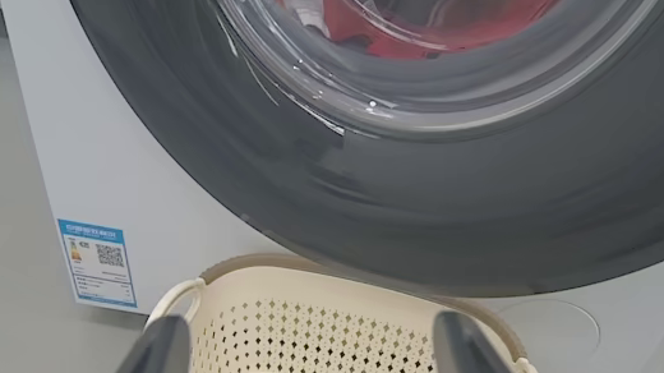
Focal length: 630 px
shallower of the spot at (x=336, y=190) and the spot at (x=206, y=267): the spot at (x=336, y=190)
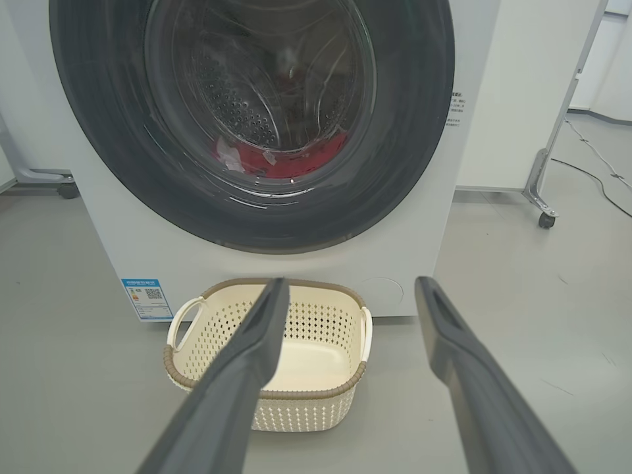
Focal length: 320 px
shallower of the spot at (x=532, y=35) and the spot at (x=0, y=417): the spot at (x=0, y=417)
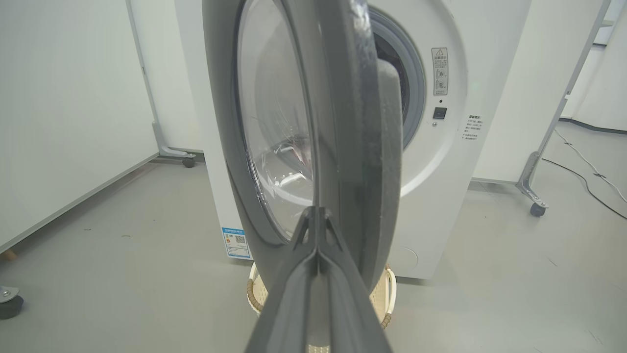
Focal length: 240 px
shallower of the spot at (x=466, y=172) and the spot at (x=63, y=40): the spot at (x=466, y=172)
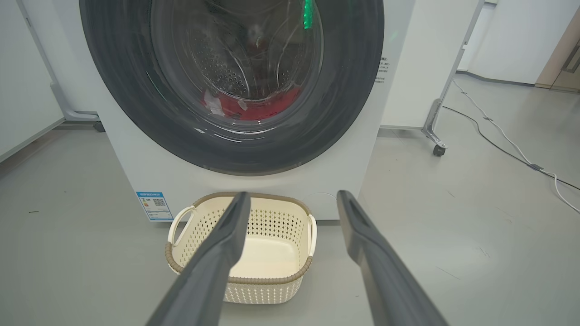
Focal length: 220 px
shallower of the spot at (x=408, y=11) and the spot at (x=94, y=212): the spot at (x=408, y=11)
